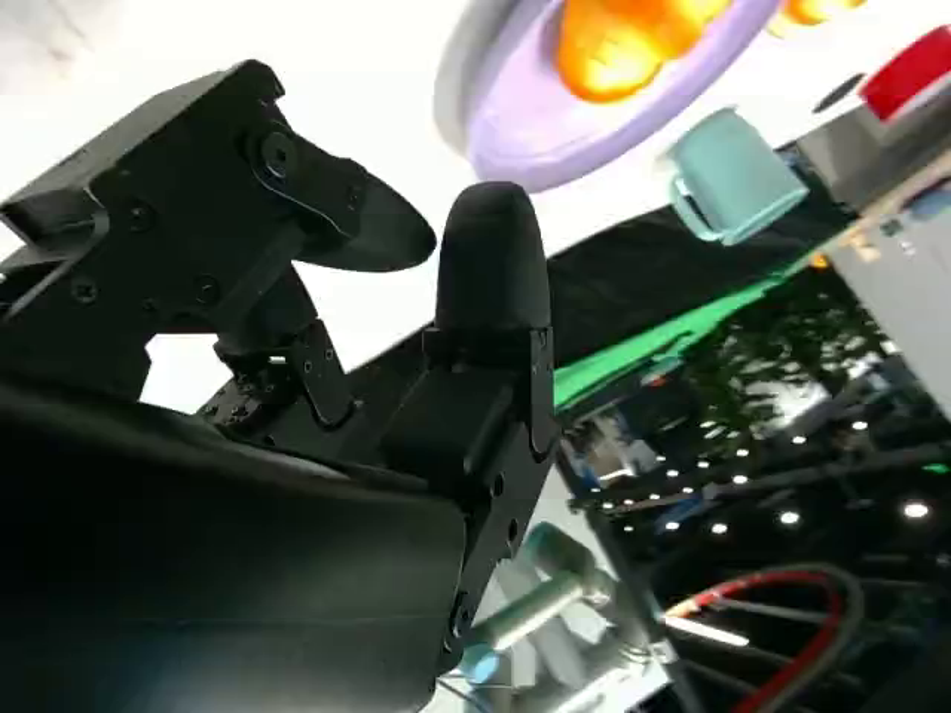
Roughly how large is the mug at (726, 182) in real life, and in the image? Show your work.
Actual span ~ 11.2 cm
Edge pixels: (685, 134), (764, 227)
Span in pixels = sqrt((764 - 685)**2 + (227 - 134)**2) = 122 px
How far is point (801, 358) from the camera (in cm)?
394.6
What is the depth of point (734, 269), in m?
1.032
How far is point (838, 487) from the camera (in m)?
4.030
